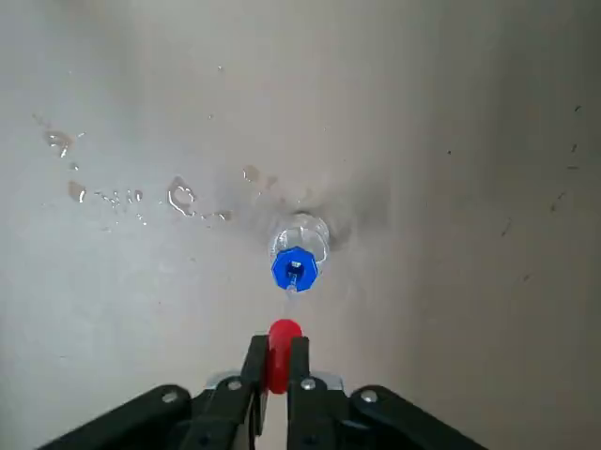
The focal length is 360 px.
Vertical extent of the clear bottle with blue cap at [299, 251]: 11cm.
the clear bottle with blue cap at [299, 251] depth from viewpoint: 28cm.
